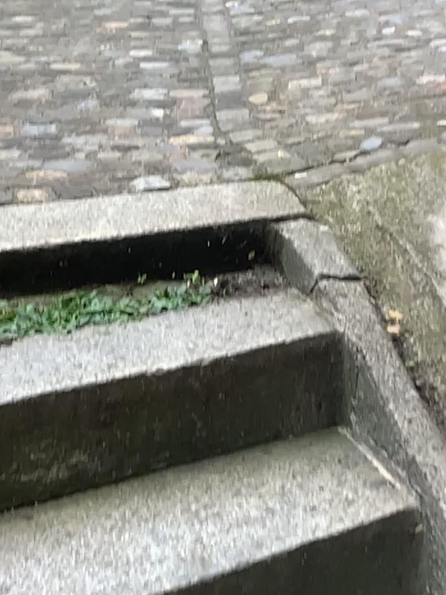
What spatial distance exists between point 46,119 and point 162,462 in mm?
1506

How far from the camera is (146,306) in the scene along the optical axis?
1.87 m

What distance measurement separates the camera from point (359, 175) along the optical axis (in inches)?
93.0

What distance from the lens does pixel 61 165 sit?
99.7 inches

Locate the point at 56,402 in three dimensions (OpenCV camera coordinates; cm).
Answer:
(-24, 15, 157)

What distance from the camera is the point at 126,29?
3919 mm

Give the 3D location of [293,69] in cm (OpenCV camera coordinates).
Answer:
(21, -68, 322)

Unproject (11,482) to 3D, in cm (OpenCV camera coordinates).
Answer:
(-31, 27, 155)

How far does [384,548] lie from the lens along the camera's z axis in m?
1.50

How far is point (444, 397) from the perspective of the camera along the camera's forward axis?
5.61ft

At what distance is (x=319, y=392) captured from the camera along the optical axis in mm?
1795

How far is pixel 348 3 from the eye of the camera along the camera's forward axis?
4.02 meters

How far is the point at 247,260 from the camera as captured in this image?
2.11 meters
